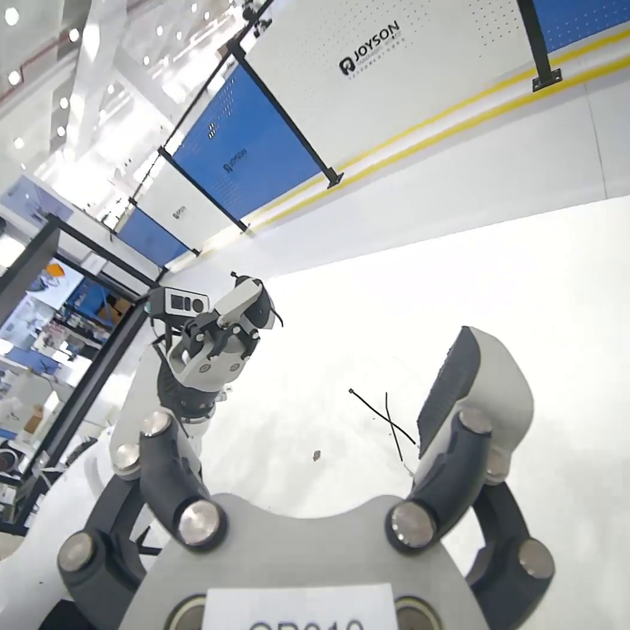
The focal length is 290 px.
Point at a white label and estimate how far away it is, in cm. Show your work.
Position in the image: (340, 607)
Opposite edges: (206, 607), (394, 607)
Size in the image = 394 - 206 = 188 px
Physical size ≈ 3.2 cm
Depth = focal length · physical size / size in the image = 290 · 3.2 / 188 = 4.9 cm
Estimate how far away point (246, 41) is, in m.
1.796
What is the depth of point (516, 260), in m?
0.326
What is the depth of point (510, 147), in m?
1.345
